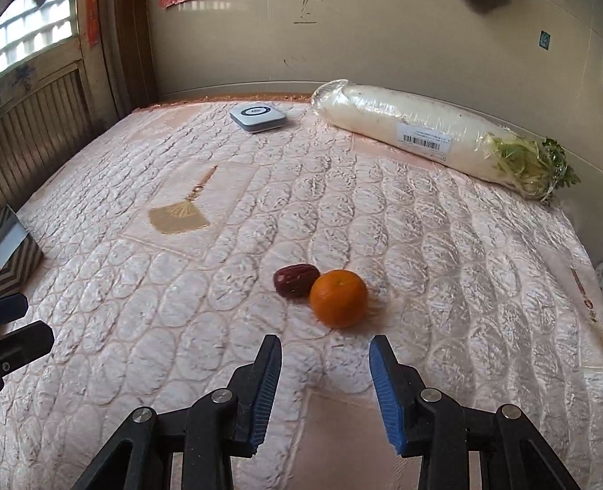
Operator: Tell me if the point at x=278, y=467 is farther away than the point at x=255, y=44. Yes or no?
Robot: no
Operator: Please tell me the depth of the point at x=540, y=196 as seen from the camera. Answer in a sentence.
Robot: It's 21.5 cm away.
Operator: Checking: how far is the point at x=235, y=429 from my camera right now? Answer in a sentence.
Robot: The camera is 6.2 cm from the point at x=235, y=429.
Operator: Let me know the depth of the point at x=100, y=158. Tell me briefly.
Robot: Looks like 35.5 cm.
